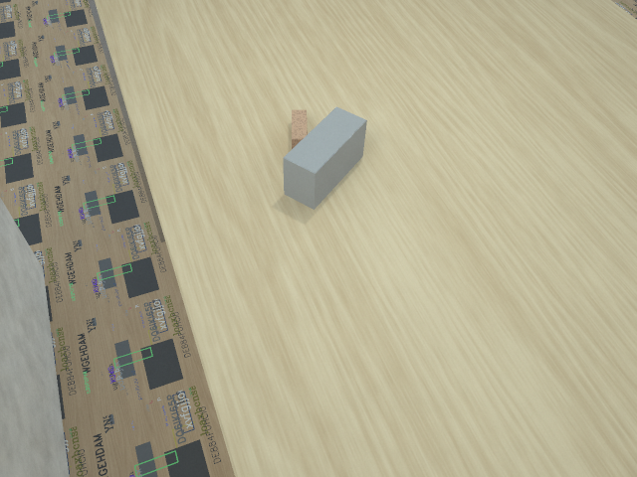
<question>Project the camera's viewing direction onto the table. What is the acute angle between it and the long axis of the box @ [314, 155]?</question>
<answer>32 deg.</answer>
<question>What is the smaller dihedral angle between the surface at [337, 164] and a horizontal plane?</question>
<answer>90 deg.</answer>
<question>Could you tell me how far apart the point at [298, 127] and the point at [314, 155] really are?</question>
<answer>0.095 m.</answer>
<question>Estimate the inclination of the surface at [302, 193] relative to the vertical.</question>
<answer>0 deg.</answer>
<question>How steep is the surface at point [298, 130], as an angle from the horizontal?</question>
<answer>0 deg.</answer>
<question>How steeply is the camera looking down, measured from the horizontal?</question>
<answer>51 deg.</answer>
